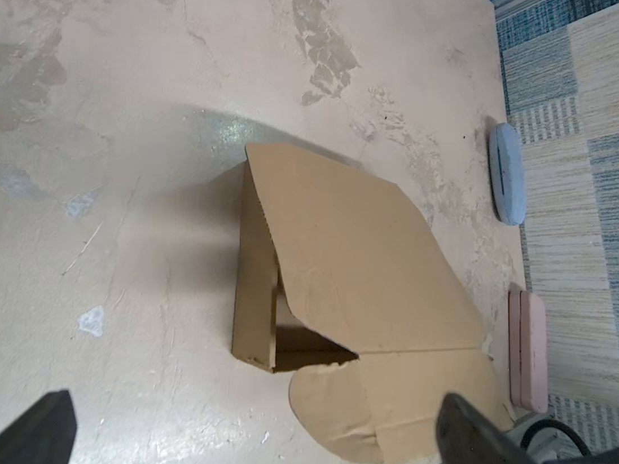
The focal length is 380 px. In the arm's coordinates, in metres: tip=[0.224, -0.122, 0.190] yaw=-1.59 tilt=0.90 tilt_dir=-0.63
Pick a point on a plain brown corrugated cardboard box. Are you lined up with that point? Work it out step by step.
Plain brown corrugated cardboard box: at (355, 311)
Spot straight below the gripper: (76, 344)
Gap right in the picture ≈ 0.130 m
Gap up in the picture ≈ 0.018 m
Picture right, in the arm's axes = (cos(yaw), sin(yaw)) = (cos(-1.59), sin(-1.59)) = (-0.019, -1.000)
Picture up, in the arm's axes = (-sin(yaw), cos(yaw)) = (1.000, -0.019)
Move = gap right · picture right + gap up · picture up = 0.130 · (-0.019, -1.000) + 0.018 · (1.000, -0.019) = (0.016, -0.130) m
Target = tip + move = (0.224, -0.122) + (0.016, -0.130) = (0.240, -0.252) m
Distance to move = √(0.016² + (-0.130)²) = 0.131 m
Lined up (within 0.02 m)? 0.131 ≥ 0.02, so no
